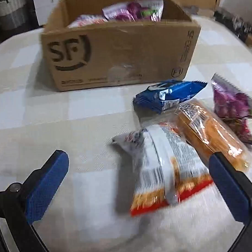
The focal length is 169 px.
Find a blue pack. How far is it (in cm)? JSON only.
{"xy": [168, 96], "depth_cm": 22.0}
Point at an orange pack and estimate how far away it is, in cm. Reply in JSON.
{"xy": [212, 134], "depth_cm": 18.3}
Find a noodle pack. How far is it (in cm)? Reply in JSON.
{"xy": [165, 173], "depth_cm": 14.3}
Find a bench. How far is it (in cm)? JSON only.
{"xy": [15, 129], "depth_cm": 21.0}
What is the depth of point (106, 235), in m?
0.139
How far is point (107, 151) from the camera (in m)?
0.205
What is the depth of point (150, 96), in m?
0.232
